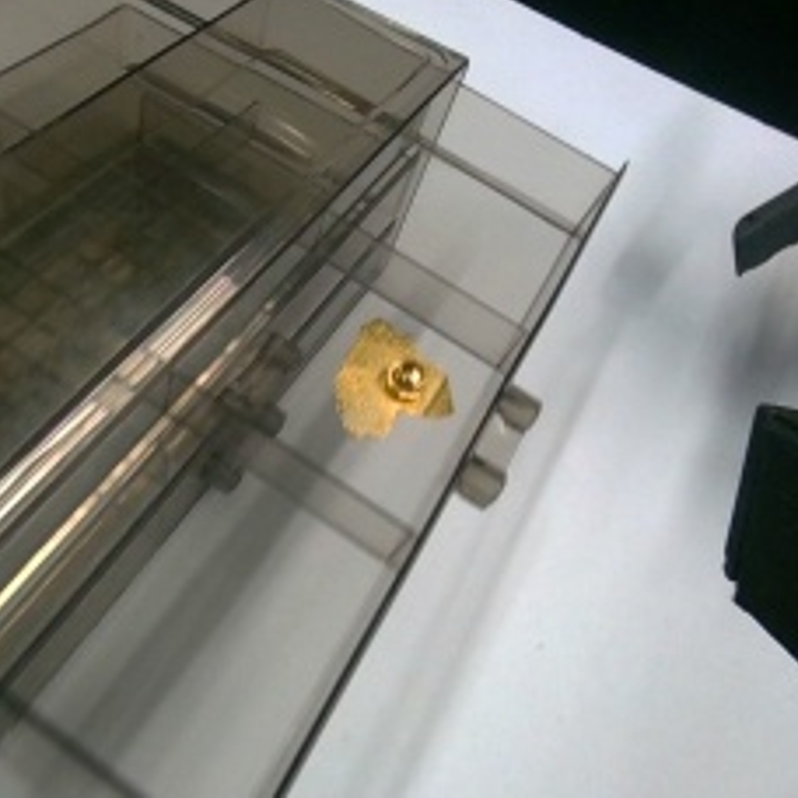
Input: Depth reading at the small gold pin?
Output: The camera is 19.8 cm from the small gold pin.
Input: Quick one: is the small gold pin under 4.8 cm wide?
Output: yes
